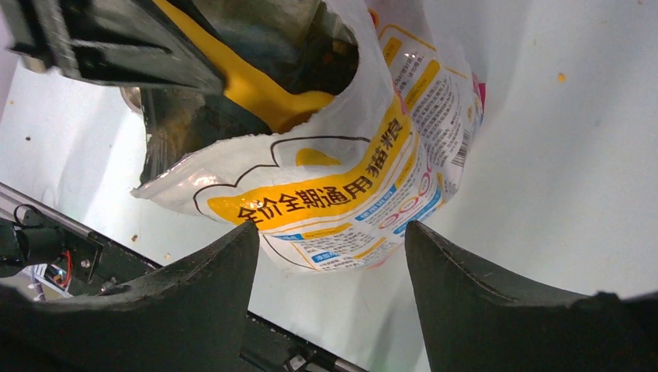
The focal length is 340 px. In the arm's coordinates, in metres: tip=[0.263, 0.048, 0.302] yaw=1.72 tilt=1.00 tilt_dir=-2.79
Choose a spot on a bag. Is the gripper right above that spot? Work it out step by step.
Bag: at (332, 181)
Where the gripper would land: (368, 222)
Gap right in the picture ≈ -0.009 m
Gap up in the picture ≈ 0.024 m
Picture right, in the arm's axes = (cos(yaw), sin(yaw)) = (cos(1.72), sin(1.72)) = (-0.149, 0.989)
Picture up, in the arm's axes = (-sin(yaw), cos(yaw)) = (-0.989, -0.149)
Move = gap right * picture right + gap up * picture up = -0.009 * (-0.149, 0.989) + 0.024 * (-0.989, -0.149) = (-0.022, -0.012) m
Target = tip + move = (0.263, 0.048) + (-0.022, -0.012) = (0.241, 0.036) m
Distance to move = sqrt((-0.022)^2 + (-0.012)^2) = 0.025 m
Lined up (within 0.02 m)? 0.025 >= 0.02, so no
